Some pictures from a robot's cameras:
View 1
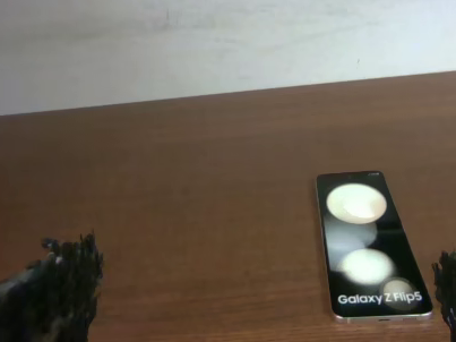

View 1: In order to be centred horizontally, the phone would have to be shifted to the left.
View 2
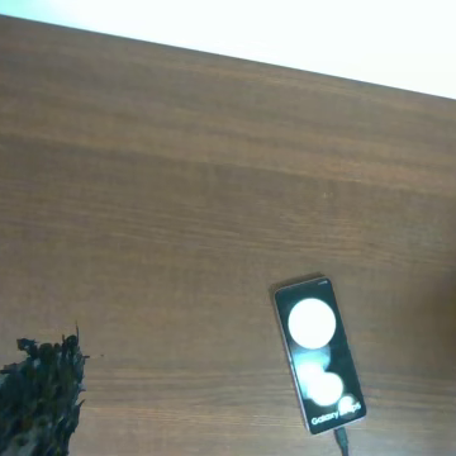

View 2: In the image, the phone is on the right.
